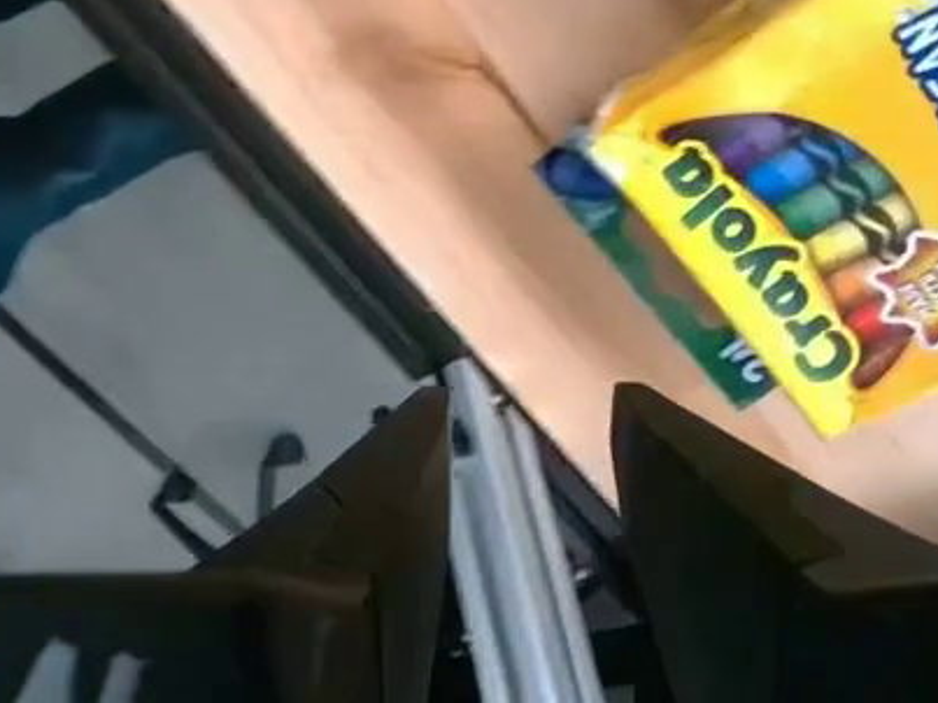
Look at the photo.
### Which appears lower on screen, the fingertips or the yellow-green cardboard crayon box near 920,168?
the fingertips

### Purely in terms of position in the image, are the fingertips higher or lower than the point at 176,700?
higher

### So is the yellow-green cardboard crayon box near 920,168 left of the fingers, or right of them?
right

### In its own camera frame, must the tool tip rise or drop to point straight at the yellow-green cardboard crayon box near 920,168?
up

